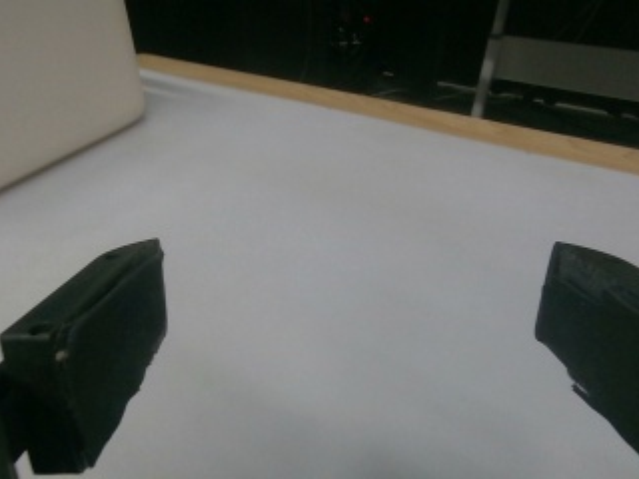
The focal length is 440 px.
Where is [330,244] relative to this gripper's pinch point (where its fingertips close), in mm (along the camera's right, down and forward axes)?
(2, -3, 186)

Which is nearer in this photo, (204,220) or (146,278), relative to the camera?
(146,278)

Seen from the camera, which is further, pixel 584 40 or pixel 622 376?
pixel 584 40

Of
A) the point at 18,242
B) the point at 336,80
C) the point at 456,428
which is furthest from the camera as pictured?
the point at 336,80

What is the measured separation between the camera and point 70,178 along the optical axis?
1.174 ft

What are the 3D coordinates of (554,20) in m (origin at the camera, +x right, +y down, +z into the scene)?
(0.811, -0.756, 1.512)

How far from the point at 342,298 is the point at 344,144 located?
19.2cm

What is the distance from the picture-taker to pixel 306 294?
262 mm

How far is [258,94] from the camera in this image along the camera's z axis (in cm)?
49.7

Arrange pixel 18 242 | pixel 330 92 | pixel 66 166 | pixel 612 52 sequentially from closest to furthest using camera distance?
pixel 18 242
pixel 66 166
pixel 330 92
pixel 612 52

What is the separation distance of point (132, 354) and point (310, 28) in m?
1.54

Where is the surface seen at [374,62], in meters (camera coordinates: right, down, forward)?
(0.259, -0.835, 2.053)

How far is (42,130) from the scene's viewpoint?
345 mm

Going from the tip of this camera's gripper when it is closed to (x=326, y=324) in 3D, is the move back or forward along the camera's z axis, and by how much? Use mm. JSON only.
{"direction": "forward", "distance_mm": 132}

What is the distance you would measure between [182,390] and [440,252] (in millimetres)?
181

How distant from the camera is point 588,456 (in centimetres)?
19.0

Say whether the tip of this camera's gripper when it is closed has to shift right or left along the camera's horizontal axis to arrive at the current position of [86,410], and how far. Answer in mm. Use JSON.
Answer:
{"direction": "left", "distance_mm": 40}

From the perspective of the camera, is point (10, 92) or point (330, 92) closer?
point (10, 92)

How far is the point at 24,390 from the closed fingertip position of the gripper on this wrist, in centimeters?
7.2

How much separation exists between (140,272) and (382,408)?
0.526 ft

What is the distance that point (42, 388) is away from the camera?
5.9cm

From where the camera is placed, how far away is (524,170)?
1.232 ft

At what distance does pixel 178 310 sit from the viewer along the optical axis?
0.822ft

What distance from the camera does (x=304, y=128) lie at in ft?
1.42

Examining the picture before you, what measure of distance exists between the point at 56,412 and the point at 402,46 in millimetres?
2027

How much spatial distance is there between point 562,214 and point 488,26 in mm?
1567

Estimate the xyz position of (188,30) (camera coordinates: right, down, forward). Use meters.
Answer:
(-0.453, -0.725, 1.487)
